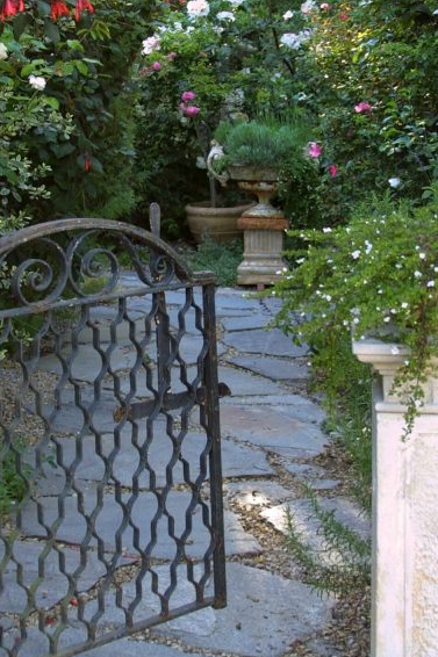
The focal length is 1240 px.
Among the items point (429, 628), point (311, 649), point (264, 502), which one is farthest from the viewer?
point (264, 502)

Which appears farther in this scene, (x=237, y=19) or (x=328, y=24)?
(x=237, y=19)

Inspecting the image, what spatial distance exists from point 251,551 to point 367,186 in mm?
2683

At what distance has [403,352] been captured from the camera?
7.25 feet

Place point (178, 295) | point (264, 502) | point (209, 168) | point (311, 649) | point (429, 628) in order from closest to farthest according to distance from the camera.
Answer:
point (429, 628) → point (311, 649) → point (264, 502) → point (178, 295) → point (209, 168)

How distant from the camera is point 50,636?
2832 millimetres

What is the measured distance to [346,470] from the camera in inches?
186

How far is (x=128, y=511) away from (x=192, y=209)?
7.54 m

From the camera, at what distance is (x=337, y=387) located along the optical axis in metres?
2.79

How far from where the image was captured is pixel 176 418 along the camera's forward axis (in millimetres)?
5905

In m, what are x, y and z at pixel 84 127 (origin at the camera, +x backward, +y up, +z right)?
(-6.20, 1.01, -0.67)

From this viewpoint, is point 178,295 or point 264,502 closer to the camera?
point 264,502

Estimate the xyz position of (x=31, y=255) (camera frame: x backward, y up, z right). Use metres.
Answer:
(-6.02, 0.35, -0.91)

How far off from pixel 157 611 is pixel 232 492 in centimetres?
109

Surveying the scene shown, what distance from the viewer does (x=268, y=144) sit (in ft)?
29.8

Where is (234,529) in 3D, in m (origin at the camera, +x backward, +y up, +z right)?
(-4.14, -0.68, 0.05)

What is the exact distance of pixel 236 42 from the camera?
1030 cm

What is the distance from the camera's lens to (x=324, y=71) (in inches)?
286

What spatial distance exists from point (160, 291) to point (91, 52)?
3.36 m

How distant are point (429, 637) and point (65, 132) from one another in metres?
3.34

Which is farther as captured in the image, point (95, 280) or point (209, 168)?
point (209, 168)

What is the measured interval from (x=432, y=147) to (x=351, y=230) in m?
2.14

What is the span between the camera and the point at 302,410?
5.69m
